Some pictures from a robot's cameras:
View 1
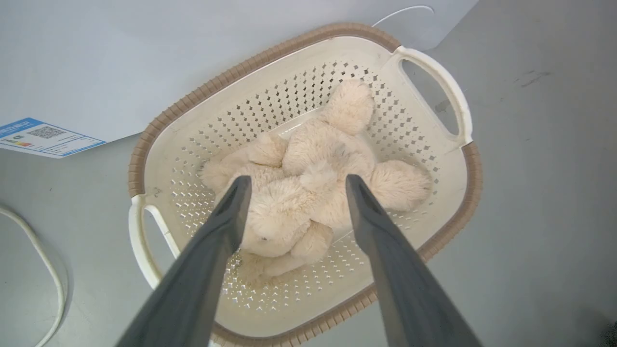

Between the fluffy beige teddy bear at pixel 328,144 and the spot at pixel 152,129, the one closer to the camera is the spot at pixel 152,129.
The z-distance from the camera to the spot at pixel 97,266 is 34 centimetres.
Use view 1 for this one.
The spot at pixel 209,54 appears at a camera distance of 23 centimetres.
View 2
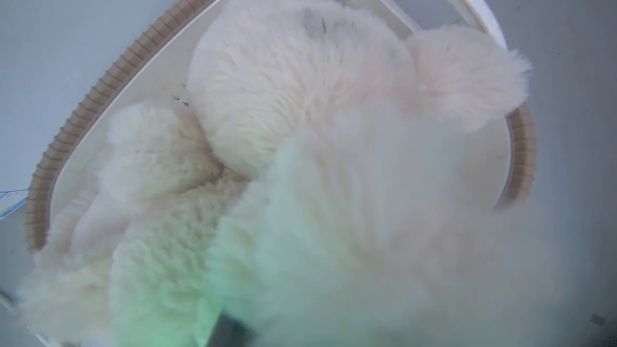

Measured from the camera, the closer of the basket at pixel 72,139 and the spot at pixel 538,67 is the basket at pixel 72,139.
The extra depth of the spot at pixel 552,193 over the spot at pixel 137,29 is 13 centimetres.
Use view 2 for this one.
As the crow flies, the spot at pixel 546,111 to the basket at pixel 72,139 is 49 centimetres.
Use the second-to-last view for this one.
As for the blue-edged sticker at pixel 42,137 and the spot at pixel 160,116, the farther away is the blue-edged sticker at pixel 42,137.
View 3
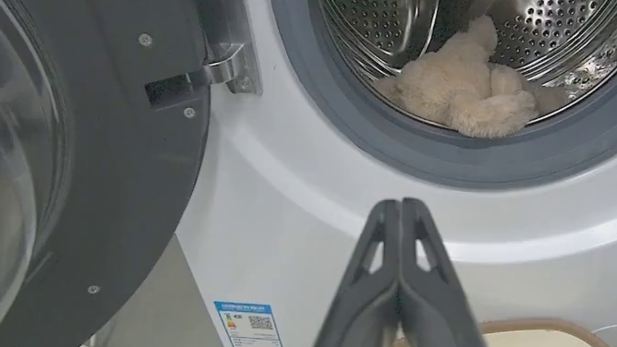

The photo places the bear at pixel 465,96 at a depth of 44 centimetres.
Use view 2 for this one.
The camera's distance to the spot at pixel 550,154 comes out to 28 centimetres.
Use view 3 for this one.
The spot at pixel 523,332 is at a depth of 45 centimetres.
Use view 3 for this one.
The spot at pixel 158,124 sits 34 centimetres from the camera.
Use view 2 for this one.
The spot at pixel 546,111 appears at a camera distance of 29 centimetres.
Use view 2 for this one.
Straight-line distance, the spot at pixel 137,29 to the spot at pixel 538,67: 44 centimetres.
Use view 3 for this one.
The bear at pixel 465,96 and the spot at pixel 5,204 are 37 centimetres apart.
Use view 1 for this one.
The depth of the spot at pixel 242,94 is 25 centimetres.
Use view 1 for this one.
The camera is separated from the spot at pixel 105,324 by 33 centimetres.
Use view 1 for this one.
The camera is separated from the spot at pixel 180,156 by 26 centimetres.
